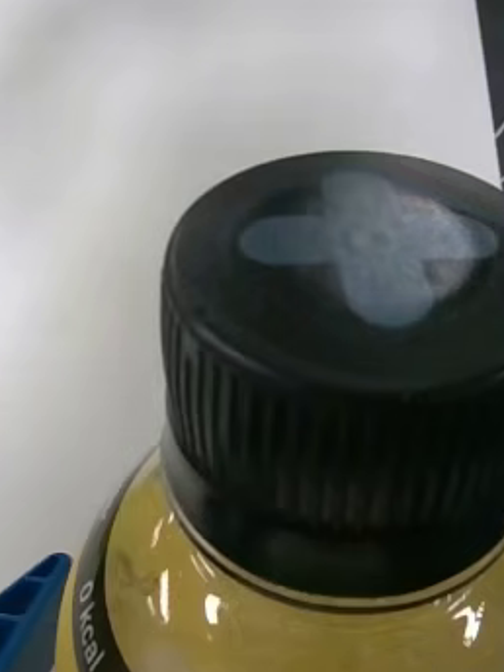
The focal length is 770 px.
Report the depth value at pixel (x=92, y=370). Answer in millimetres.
340 millimetres
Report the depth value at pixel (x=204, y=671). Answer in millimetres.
106 millimetres
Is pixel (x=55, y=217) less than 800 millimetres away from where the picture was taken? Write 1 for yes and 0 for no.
1
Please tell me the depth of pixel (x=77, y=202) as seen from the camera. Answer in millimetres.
437 millimetres
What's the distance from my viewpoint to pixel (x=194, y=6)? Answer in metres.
0.656 metres
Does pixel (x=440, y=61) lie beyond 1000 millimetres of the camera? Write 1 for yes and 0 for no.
0
